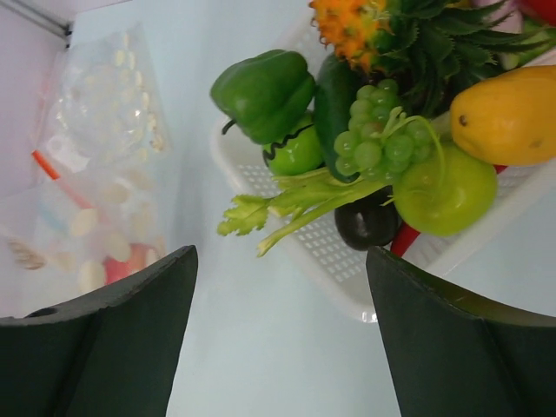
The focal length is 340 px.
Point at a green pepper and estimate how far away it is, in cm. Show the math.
Pixel: (261, 90)
Edges: (234, 122), (304, 57)
Size in the image = sqrt((304 - 234)^2 + (122 - 57)^2) = 96 px
Real size ≈ 8.9 cm
Depth = focal length * real size / size in the image = 340 * 8.9 / 96 = 31.5 cm
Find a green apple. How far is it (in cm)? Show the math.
Pixel: (442, 192)
Edges: (411, 226), (477, 160)
Size in the image = sqrt((477 - 411)^2 + (226 - 160)^2) = 93 px
Real size ≈ 6.9 cm
Depth = focal length * real size / size in the image = 340 * 6.9 / 93 = 25.2 cm
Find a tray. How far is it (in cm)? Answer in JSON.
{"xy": [322, 254], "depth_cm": 32.1}
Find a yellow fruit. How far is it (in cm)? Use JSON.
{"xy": [509, 113], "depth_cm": 21.2}
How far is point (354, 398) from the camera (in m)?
0.380
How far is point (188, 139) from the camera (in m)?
0.523
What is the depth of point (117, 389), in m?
0.085
